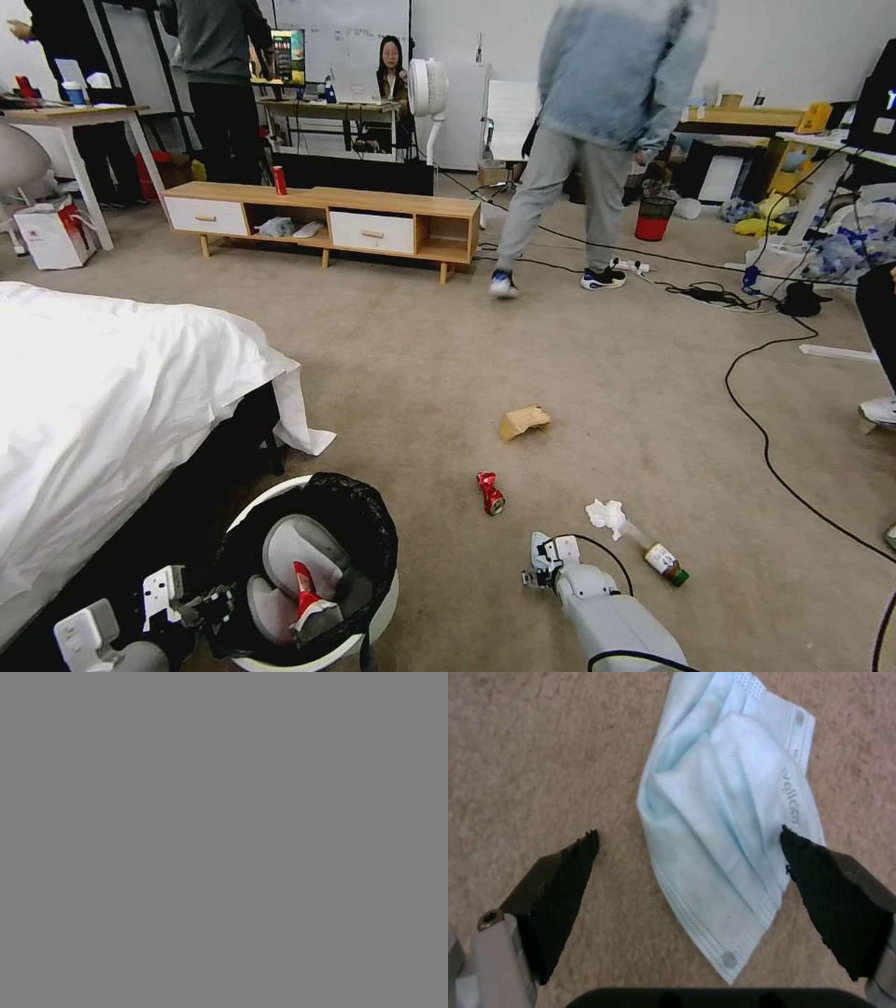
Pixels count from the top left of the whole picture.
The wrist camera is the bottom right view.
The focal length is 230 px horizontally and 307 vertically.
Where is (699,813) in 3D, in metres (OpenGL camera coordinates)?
(0.012, 0.009, -0.105)

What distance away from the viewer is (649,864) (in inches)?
4.61

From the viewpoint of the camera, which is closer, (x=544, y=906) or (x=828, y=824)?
(x=544, y=906)

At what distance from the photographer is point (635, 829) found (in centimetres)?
11.8

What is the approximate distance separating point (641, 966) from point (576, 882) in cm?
4.4

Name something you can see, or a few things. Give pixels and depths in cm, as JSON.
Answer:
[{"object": "blue face mask", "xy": [723, 825], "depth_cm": 10.8}]

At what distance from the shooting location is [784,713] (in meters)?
0.133

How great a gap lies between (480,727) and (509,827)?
43 mm

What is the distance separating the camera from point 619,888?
0.114 metres

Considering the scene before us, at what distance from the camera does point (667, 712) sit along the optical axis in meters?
0.117

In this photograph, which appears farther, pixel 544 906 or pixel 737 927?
pixel 737 927

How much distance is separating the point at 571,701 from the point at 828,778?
5.85 inches

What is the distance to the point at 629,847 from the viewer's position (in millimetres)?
117

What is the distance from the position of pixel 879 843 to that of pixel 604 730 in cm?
16.1

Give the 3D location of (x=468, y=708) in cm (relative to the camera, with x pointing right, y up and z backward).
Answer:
(-10.7, 5.0, -11.7)

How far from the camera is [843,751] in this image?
134 millimetres

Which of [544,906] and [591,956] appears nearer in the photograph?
[544,906]

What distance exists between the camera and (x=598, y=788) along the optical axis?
0.385 feet
